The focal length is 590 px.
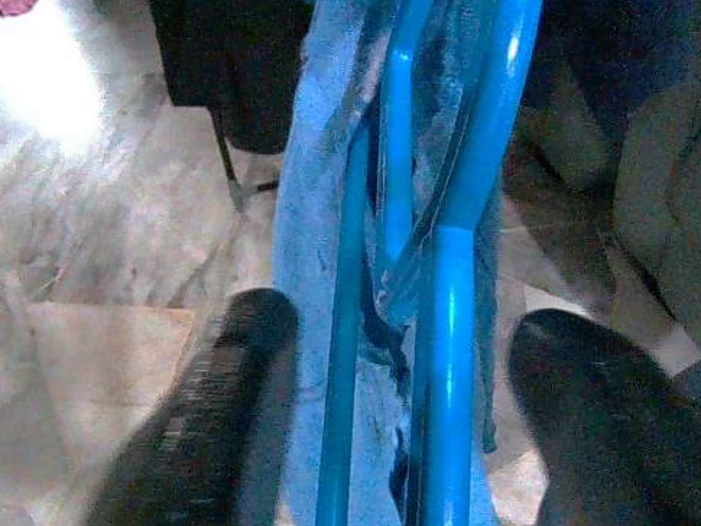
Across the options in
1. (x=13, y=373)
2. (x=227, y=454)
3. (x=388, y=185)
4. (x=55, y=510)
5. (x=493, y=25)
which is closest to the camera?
(x=227, y=454)

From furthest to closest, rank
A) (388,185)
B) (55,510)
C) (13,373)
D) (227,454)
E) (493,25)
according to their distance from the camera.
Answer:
(13,373)
(55,510)
(388,185)
(493,25)
(227,454)

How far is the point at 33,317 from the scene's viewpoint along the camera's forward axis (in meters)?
1.08

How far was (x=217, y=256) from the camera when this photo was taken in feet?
3.79

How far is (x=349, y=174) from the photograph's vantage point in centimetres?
17.9

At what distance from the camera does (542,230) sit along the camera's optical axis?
1146 mm

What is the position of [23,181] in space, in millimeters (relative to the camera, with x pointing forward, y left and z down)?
(1370, 740, -185)

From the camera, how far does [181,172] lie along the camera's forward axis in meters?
1.35

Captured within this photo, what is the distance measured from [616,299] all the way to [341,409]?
977mm

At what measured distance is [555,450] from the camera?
85 millimetres

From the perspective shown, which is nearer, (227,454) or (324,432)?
(227,454)

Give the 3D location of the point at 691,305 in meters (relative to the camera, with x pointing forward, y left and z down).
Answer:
(0.881, -0.522, 0.065)

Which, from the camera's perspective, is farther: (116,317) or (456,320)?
(116,317)

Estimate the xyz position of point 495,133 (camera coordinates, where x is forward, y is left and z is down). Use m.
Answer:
(0.099, -0.024, -0.022)

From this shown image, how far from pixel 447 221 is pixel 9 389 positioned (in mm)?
1068

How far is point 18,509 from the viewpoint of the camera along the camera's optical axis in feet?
2.76

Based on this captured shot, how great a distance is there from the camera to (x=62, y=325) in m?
1.06

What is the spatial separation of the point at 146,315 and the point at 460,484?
3.450 feet

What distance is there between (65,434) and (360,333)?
0.90 metres

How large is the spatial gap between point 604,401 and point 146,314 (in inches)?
42.36

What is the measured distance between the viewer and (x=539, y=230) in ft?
3.76

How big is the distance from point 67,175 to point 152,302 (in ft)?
1.60

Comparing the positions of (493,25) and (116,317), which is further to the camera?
(116,317)
